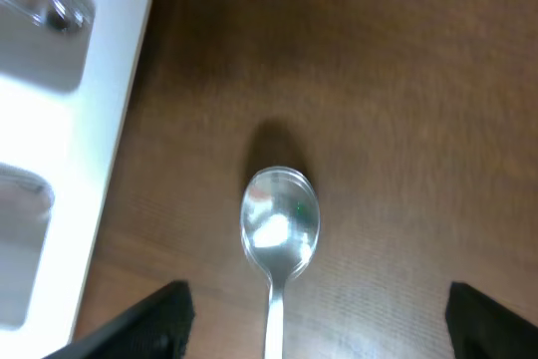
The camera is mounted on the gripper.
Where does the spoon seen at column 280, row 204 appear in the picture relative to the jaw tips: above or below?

The spoon seen at column 280, row 204 appears above the jaw tips in the picture.

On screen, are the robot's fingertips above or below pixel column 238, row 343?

The robot's fingertips appear above pixel column 238, row 343 in the picture.

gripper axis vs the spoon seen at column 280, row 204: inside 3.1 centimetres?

yes

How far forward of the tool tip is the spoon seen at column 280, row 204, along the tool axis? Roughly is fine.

Looks like 3 inches.

